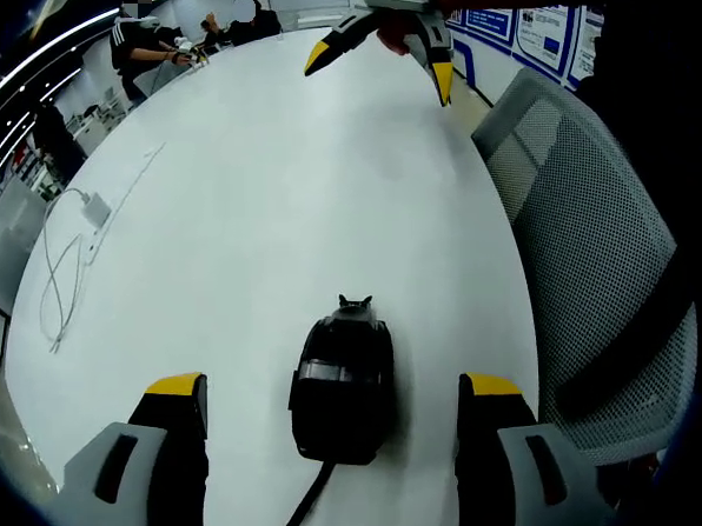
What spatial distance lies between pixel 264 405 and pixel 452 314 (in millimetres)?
169

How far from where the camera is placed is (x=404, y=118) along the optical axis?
348 mm

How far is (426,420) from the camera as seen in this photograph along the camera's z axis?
15.4cm

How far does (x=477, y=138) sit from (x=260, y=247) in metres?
0.340

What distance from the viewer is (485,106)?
1897 mm

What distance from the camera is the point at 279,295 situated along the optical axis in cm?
20.7

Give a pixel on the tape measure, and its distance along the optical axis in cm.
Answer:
[345,378], 9.7 cm

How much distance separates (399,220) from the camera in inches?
9.57

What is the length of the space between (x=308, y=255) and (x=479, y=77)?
10.020ft

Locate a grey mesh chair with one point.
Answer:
(595, 247)

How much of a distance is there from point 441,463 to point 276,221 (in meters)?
0.269

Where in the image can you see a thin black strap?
(306, 503)

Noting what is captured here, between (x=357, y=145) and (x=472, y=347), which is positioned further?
(x=357, y=145)

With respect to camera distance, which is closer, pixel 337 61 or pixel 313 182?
pixel 313 182

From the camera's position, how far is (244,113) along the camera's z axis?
0.392 metres

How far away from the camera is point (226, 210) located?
0.851ft

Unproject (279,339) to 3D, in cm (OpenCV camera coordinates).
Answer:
(-5.7, 6.2, 18.8)

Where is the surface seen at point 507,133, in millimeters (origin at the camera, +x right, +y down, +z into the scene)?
(224, -183, 269)

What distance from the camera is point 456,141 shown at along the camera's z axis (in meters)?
0.315
